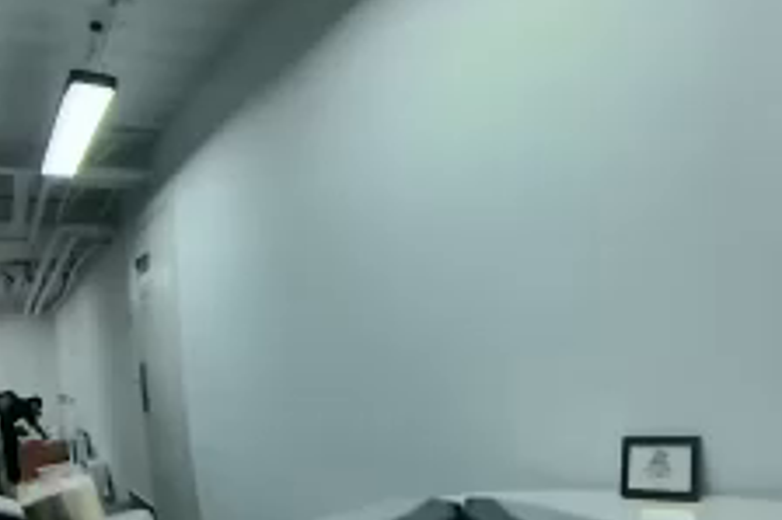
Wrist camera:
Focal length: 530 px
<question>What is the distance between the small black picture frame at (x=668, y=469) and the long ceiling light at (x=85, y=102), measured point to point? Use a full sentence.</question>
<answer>The estimated distance from the long ceiling light at (x=85, y=102) to the small black picture frame at (x=668, y=469) is 237.6 cm.</answer>
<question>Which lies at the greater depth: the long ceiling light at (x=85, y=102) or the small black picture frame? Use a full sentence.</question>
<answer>Between the long ceiling light at (x=85, y=102) and the small black picture frame, the greater distance from the camera belongs to the long ceiling light.</answer>
